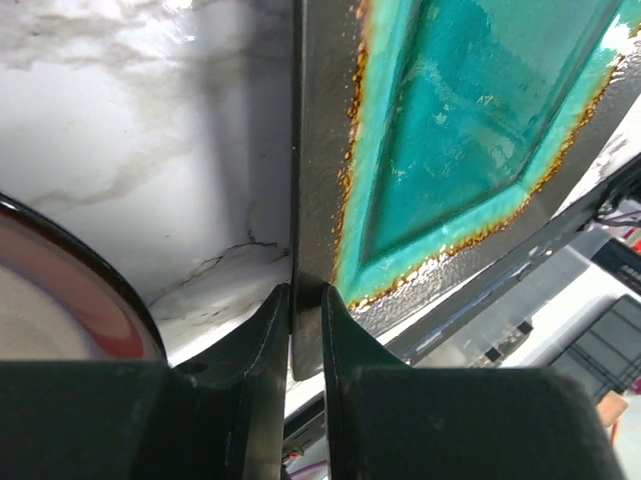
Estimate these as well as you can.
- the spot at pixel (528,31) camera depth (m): 0.148
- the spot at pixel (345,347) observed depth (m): 0.085
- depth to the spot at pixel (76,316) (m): 0.092
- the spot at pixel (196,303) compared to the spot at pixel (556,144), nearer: spot at pixel (196,303)
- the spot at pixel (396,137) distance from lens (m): 0.134
